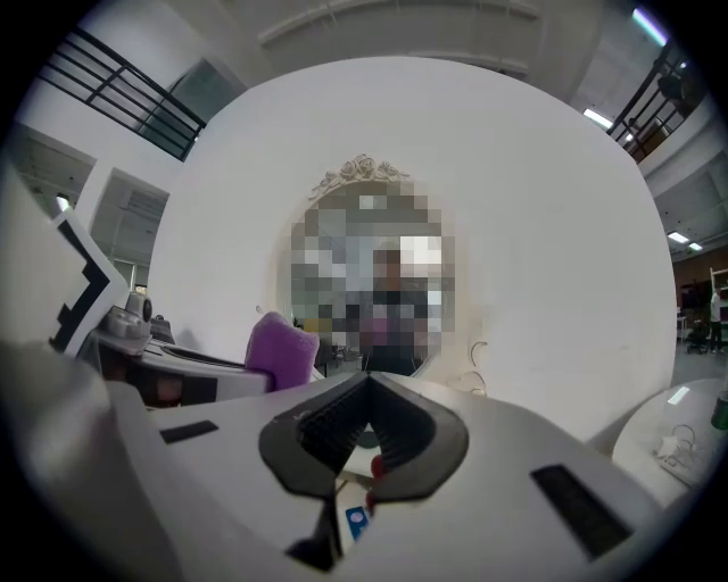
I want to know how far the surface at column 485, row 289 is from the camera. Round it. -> 13 inches from the camera.
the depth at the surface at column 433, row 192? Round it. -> The depth is 15 inches.
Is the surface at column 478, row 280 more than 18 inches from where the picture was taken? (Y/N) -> N.
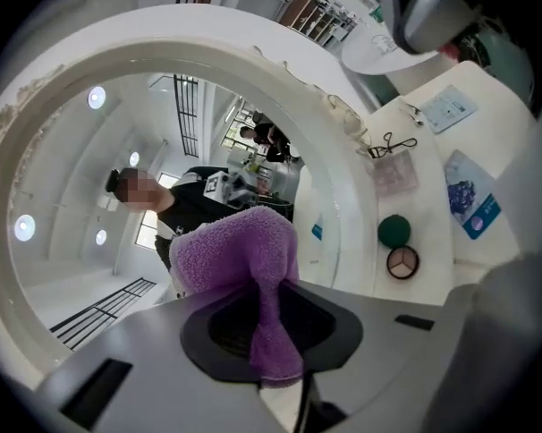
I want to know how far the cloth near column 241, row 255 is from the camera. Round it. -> 4 inches from the camera.
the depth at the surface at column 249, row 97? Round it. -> The depth is 7 inches.
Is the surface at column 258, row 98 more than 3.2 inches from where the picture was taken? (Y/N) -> Y.
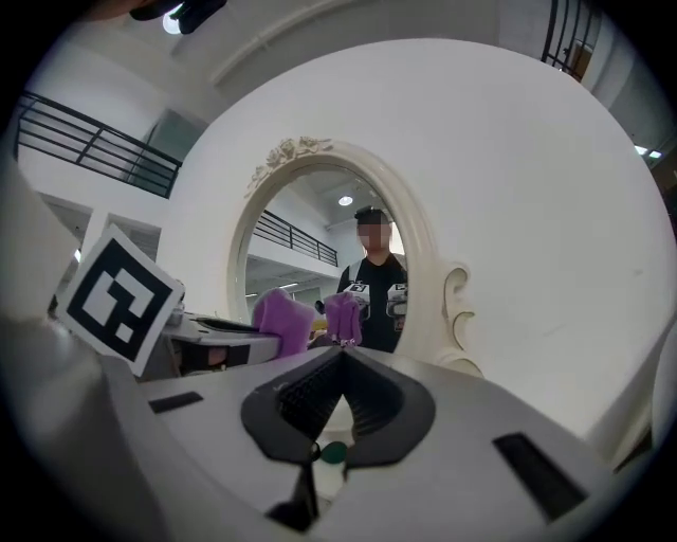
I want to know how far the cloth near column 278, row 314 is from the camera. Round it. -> 7 inches from the camera.
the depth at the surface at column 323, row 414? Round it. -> The depth is 3 inches.
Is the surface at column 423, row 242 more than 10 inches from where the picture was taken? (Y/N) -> N.
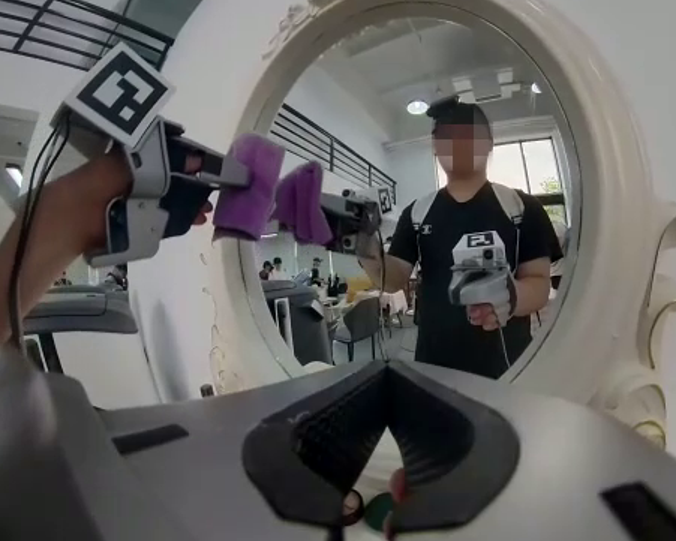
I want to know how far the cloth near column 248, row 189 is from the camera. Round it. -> 10 inches from the camera.
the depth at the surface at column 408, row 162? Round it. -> The depth is 209 inches.
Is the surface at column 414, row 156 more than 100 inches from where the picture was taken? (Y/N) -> Y.
